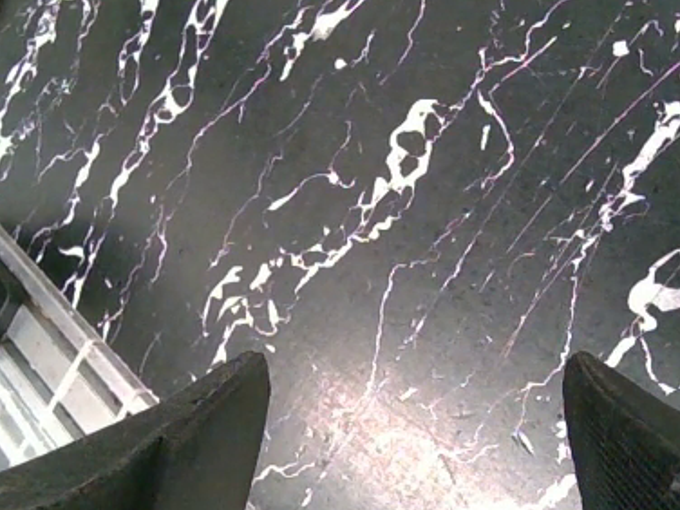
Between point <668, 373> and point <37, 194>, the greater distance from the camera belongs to point <37, 194>.
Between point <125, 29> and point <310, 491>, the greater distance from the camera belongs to point <125, 29>.
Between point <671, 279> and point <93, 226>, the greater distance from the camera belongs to point <93, 226>.
